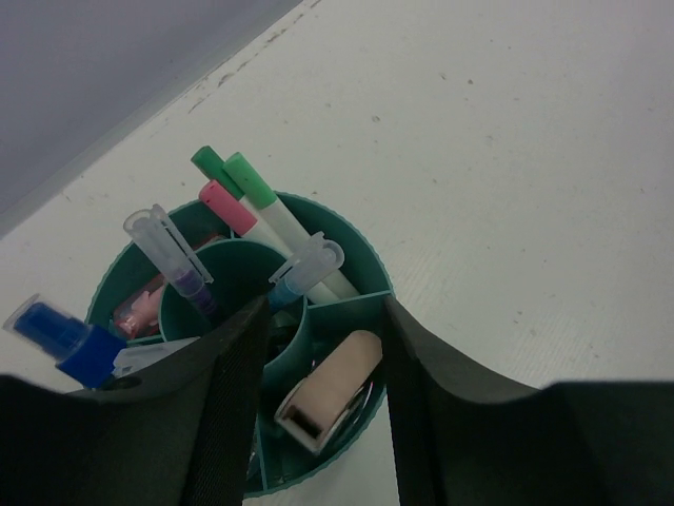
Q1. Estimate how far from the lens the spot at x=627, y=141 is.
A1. approx. 37.5 cm

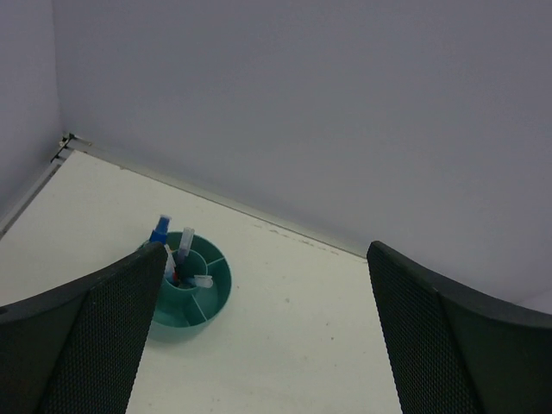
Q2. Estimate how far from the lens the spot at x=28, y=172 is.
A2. approx. 58.0 cm

